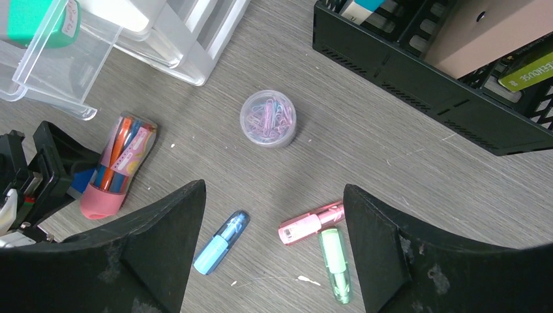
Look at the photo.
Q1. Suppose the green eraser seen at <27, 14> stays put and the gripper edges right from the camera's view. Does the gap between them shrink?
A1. No.

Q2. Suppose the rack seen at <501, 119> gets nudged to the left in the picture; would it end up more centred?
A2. Yes.

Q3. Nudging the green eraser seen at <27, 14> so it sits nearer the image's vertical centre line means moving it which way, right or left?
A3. Right.

